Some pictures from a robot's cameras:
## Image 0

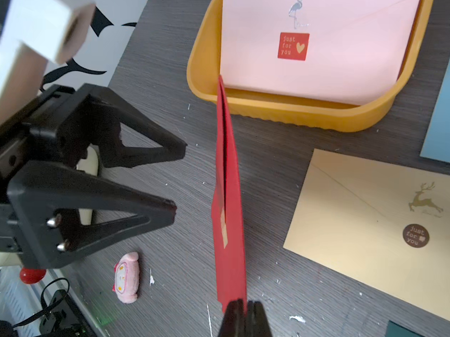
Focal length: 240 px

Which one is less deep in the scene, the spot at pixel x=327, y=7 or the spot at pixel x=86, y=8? spot at pixel x=86, y=8
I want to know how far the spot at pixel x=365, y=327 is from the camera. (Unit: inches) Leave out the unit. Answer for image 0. 8
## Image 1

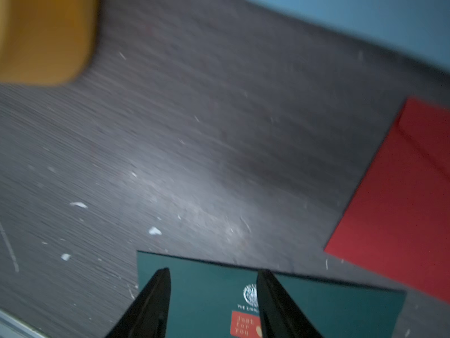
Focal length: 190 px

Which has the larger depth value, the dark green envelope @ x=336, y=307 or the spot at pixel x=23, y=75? dark green envelope @ x=336, y=307
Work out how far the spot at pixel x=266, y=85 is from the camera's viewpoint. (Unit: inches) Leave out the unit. 5
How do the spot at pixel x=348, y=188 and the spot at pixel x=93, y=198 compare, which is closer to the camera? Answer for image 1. spot at pixel x=348, y=188
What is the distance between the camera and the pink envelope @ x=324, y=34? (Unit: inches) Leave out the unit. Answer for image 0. 10
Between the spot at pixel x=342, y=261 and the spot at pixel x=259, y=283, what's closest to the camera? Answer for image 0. spot at pixel x=342, y=261
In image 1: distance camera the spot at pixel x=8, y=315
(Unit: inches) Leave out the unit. 9
